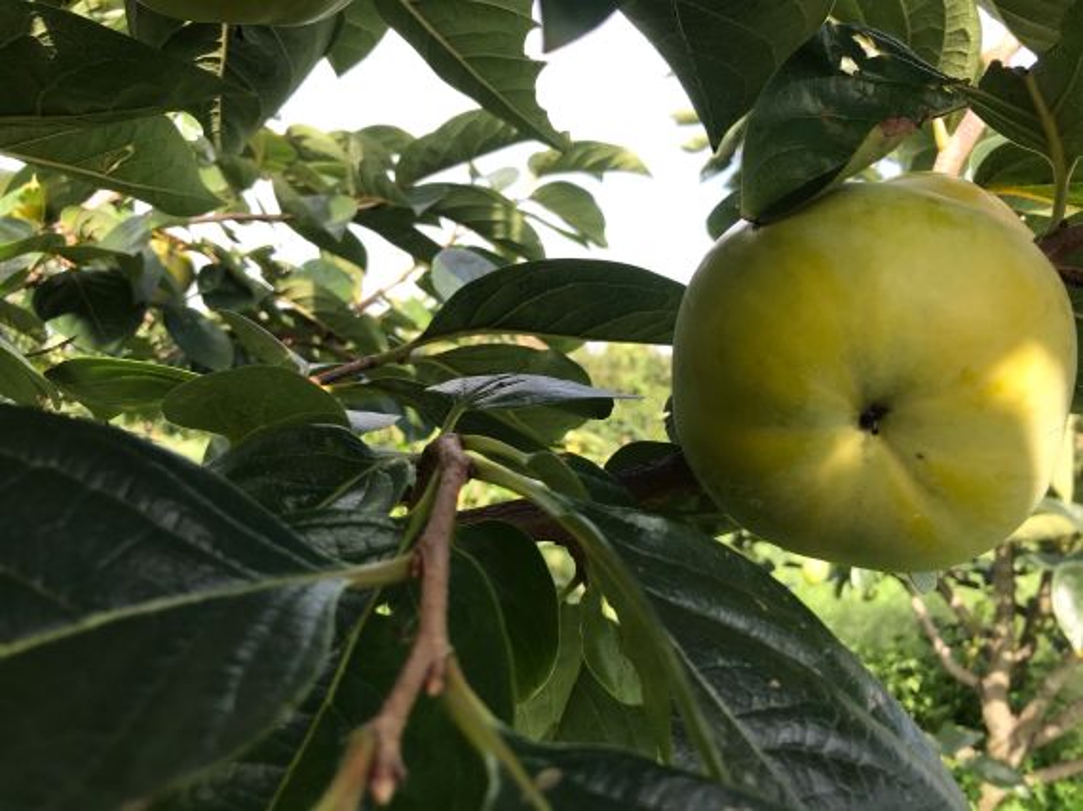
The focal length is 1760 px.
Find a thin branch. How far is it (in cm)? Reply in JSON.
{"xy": [633, 481], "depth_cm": 42.0}
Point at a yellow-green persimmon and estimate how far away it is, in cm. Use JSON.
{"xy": [878, 373], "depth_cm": 34.8}
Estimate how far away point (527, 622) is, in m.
0.365
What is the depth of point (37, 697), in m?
0.255
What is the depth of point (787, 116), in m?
0.355
